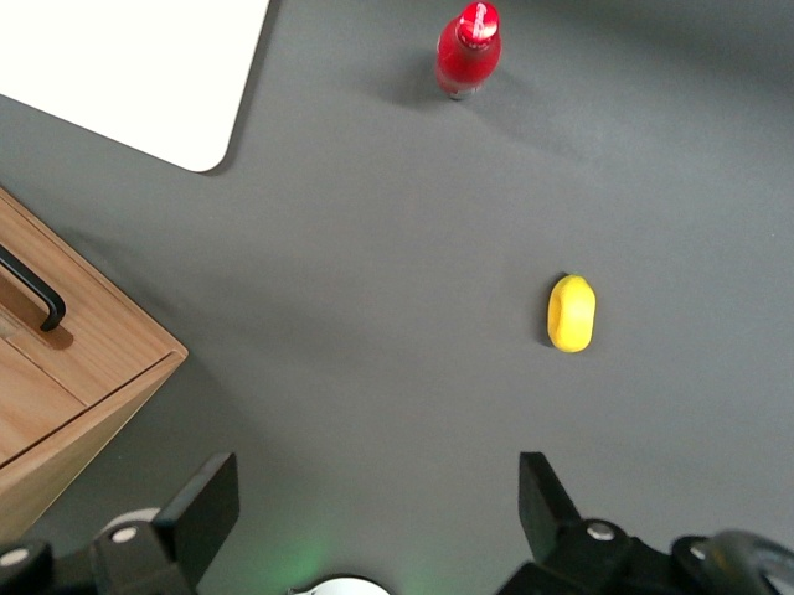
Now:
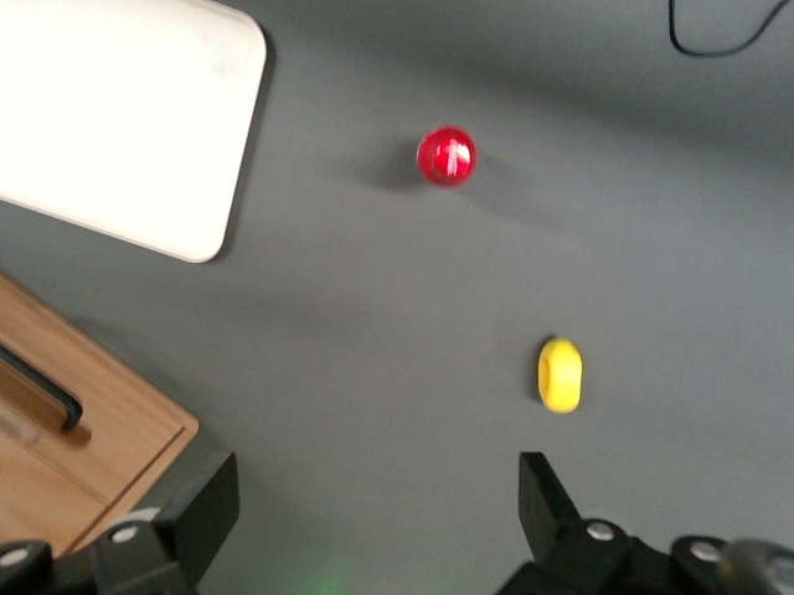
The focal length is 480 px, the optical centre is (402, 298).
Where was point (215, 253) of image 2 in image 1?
[217, 165]
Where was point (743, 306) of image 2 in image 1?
[765, 251]
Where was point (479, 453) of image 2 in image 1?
[481, 397]
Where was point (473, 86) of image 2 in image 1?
out of view
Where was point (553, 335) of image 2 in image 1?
[567, 272]
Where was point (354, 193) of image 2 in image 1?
[367, 107]
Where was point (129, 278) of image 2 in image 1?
[125, 188]
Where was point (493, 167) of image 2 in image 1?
[513, 85]
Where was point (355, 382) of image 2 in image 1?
[355, 313]
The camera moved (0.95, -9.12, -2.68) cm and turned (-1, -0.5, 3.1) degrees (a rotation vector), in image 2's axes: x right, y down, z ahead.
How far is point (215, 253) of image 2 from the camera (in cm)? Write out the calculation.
Match in image 1: (217, 165)
Lens distortion: small
Corrected for the turn = (217, 165) rotated by (1, 0.5, -3.1) degrees = (214, 167)
Parallax in y = 167 − 253 = -86 px
Pixels from centre = 167 − 298 = -131 px
Depth = (focal length × move down − pixels from centre × move ahead) ÷ parallax = (480 × (-9.12) − (-131) × (-2.68)) ÷ (-86) = (-4377.6 − 351.08) ÷ (-86) = -4728.68 ÷ (-86) = 55.0 cm
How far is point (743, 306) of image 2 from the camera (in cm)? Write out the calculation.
Match in image 1: (765, 251)
Lens distortion: small
Corrected for the turn = (765, 251) rotated by (1, 0.5, -3.1) degrees = (769, 222)
Parallax in y = 222 − 306 = -84 px
Pixels from centre = 222 − 298 = -76 px
Depth = (focal length × move down − pixels from centre × move ahead) ÷ parallax = (480 × (-9.12) − (-76) × (-2.68)) ÷ (-84) = (-4377.6 − 203.68) ÷ (-84) = -4581.28 ÷ (-84) = 54.5 cm
